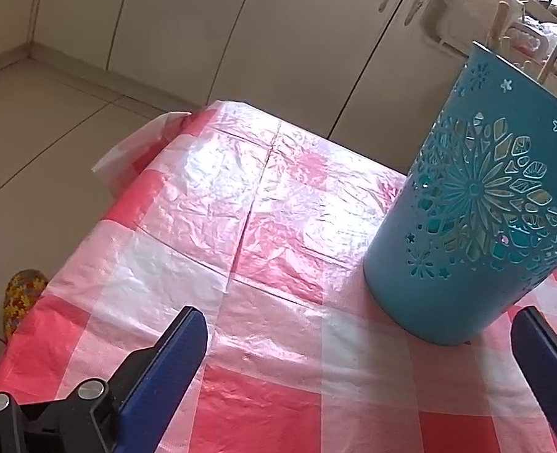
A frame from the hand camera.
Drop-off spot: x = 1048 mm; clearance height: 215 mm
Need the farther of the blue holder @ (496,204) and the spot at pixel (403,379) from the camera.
the spot at pixel (403,379)
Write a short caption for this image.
A blue flower-patterned holder on a red-and-white checked tablecloth.
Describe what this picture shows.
A teal-blue container with cut-out flower patterns stands on a table covered with a shiny red-and-white checked cloth, with dark gripper fingers in the foreground and pale cabinets and a tiled floor behind.
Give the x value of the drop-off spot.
1048 mm
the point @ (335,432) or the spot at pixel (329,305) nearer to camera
the point @ (335,432)
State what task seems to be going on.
Possibly reaching toward a blue holder
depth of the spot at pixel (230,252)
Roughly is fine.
22 cm
